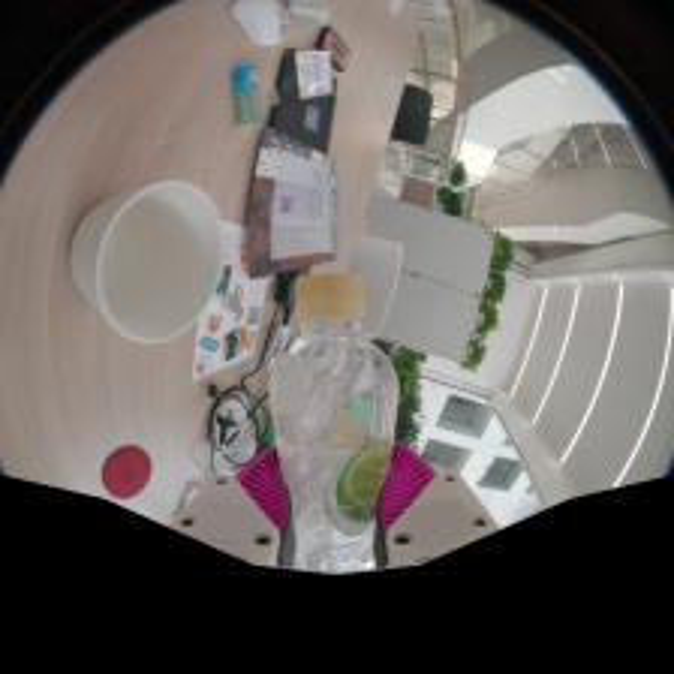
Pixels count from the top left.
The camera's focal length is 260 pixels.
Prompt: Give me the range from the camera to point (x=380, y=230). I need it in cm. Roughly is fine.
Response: 276 centimeters

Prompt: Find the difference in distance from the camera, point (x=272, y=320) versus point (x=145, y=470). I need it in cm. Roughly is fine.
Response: 25 centimeters

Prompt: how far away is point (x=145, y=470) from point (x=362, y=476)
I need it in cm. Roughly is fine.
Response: 30 centimeters

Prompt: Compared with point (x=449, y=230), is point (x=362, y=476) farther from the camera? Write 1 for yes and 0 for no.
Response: 0

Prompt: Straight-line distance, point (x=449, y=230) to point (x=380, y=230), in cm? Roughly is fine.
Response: 79 centimeters

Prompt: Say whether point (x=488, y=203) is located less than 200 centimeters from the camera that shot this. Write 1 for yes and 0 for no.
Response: 0

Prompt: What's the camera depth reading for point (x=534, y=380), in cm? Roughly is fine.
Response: 588 centimeters

